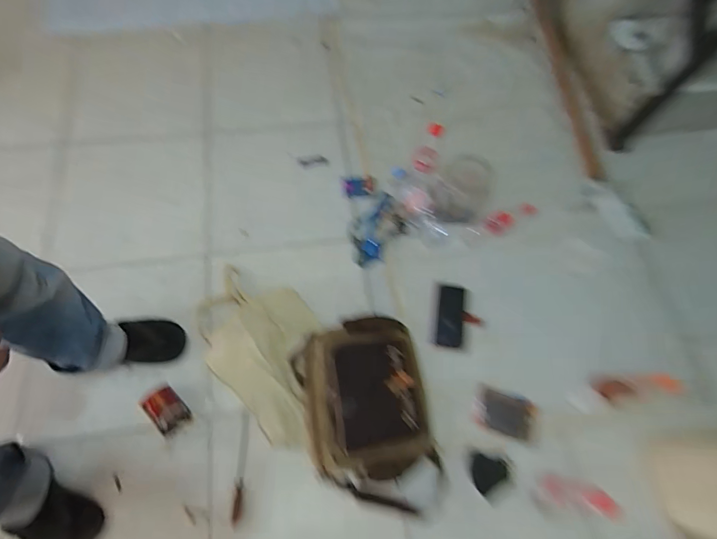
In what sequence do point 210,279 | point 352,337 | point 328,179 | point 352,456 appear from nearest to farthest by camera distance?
point 352,456
point 352,337
point 210,279
point 328,179

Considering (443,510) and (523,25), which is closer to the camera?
(443,510)

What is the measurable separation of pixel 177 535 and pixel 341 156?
3.159 ft

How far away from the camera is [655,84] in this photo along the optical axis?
1045mm

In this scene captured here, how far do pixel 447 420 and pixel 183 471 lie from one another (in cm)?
59.4

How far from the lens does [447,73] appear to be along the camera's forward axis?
1246 mm

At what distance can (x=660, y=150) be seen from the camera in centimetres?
114.6

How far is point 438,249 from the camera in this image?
102.2cm

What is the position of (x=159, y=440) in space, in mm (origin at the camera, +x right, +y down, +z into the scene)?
(-435, 373, 836)

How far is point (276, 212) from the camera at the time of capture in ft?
3.85

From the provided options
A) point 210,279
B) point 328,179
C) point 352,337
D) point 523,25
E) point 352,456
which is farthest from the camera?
point 523,25

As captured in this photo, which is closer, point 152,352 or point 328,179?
point 152,352

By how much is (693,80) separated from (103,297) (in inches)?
62.31

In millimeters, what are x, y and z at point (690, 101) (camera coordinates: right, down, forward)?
(917, -464, 1057)

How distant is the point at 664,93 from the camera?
1040mm

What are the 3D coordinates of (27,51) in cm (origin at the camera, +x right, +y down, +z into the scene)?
(-103.4, -68.1, 119.5)

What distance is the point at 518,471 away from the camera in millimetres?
838

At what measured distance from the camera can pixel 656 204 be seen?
115.9cm

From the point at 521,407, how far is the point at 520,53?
1082mm

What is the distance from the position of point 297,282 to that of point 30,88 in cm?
104.0

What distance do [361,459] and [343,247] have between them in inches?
20.38

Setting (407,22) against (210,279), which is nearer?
(210,279)

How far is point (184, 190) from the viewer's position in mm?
1199
